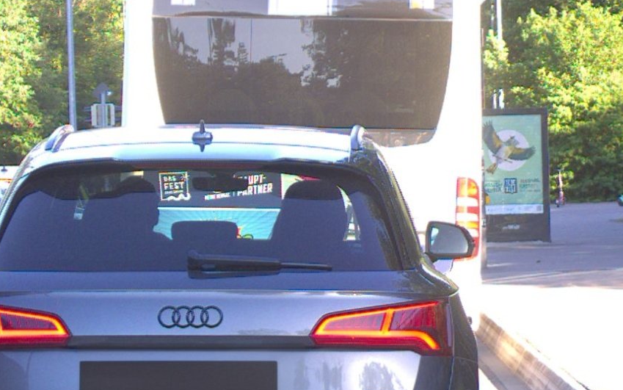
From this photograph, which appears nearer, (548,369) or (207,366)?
(207,366)

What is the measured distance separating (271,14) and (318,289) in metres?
9.56

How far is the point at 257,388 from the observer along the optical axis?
7.70m

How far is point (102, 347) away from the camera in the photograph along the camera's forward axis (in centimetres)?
765

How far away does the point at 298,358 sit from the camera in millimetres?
7688

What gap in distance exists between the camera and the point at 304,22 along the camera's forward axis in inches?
677

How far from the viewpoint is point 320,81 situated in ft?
56.4

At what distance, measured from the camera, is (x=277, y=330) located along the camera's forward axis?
766 centimetres

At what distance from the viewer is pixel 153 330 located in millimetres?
7676

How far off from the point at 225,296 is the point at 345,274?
400 mm

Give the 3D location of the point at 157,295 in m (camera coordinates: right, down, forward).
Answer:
(-0.48, 0.31, 7.81)

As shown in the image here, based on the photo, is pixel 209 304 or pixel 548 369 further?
pixel 548 369

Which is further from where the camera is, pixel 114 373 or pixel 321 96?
pixel 321 96

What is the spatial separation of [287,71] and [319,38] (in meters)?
0.32

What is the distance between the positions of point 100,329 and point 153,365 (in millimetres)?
195

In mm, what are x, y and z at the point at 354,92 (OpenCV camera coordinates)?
(294, -693, 17236)

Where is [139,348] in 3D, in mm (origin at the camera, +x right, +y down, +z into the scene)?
(-529, 466, 7713)

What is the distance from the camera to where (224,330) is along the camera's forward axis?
768cm

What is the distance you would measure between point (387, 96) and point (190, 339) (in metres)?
9.59

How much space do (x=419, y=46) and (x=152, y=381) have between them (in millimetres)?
9688

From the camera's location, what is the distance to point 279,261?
780 centimetres
